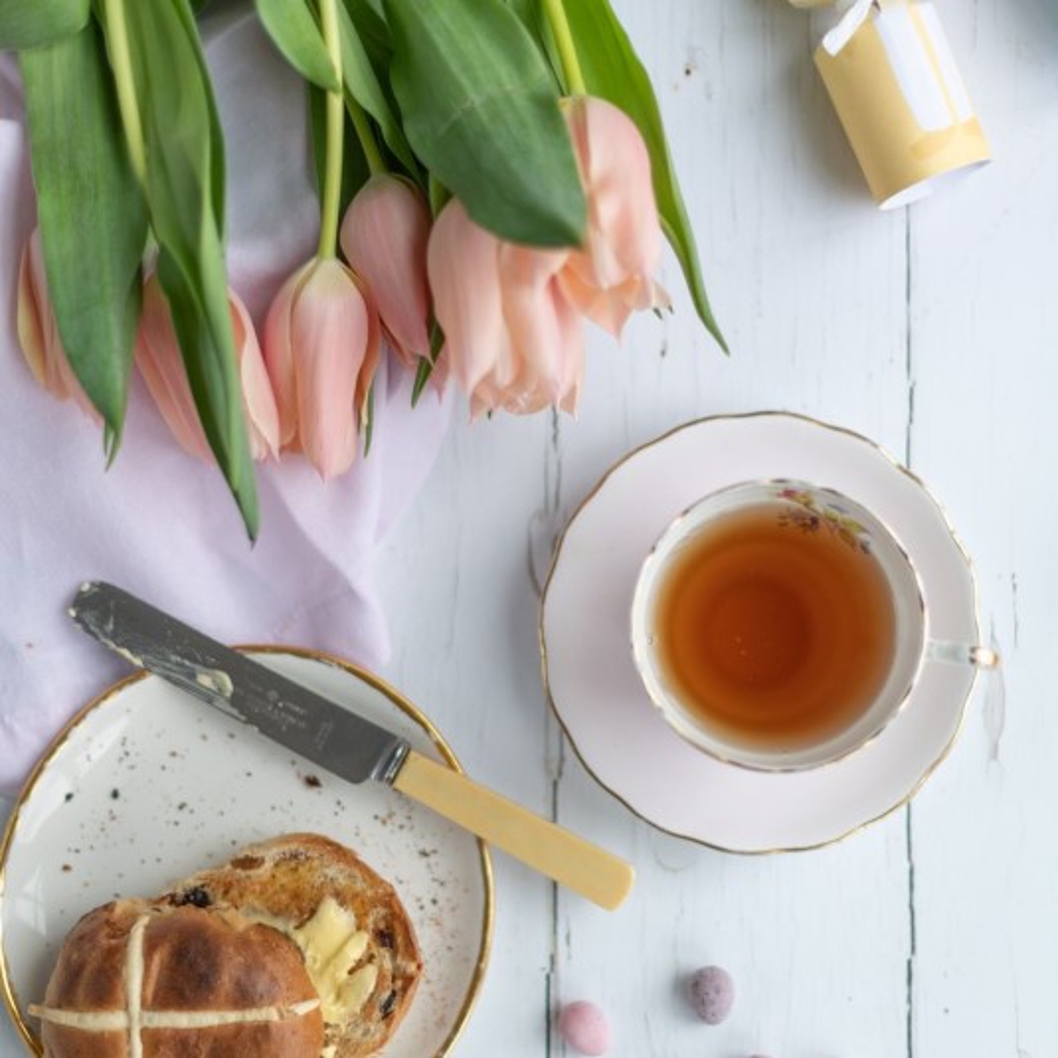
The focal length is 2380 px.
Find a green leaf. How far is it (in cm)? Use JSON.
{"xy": [86, 214], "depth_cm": 68.1}
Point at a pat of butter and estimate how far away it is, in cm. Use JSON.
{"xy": [337, 960], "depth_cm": 77.6}
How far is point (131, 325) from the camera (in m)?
0.69
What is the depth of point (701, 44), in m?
0.80
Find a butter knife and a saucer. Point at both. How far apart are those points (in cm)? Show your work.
Butter knife: at (339, 740), depth: about 77.2 cm
Saucer: at (623, 699), depth: about 77.2 cm
Offset across the image: about 9.3 cm
Depth offset = 77.2 - 77.2 = 0.0 cm
Straight-line distance = sqrt(offset across the image^2 + depth offset^2) = sqrt(9.3^2 + 0.0^2) = 9.3 cm
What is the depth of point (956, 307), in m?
0.80
